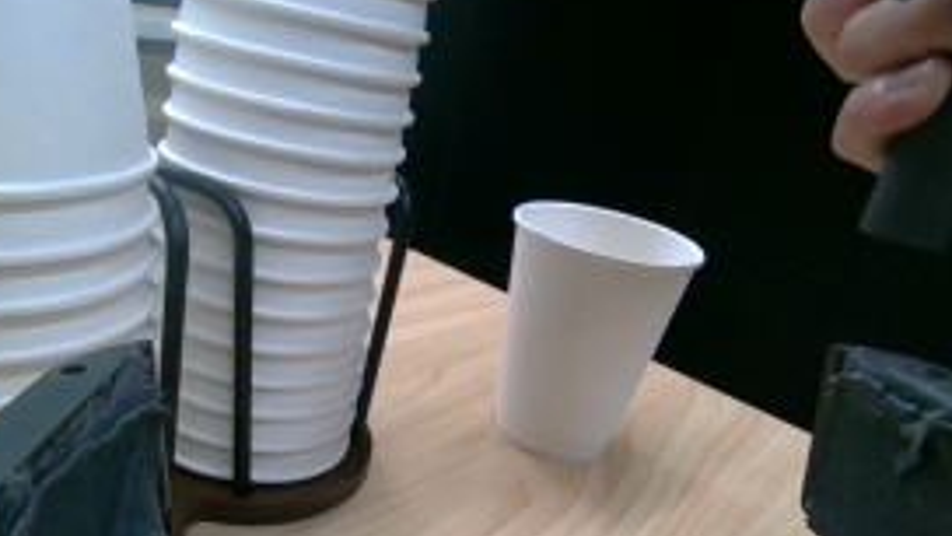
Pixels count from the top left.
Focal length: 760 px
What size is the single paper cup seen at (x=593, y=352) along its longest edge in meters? close to 0.130 m
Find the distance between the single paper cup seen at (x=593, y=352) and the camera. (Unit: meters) That's 0.342 m.
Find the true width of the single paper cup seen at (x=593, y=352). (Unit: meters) About 0.071 m, judging by the image.
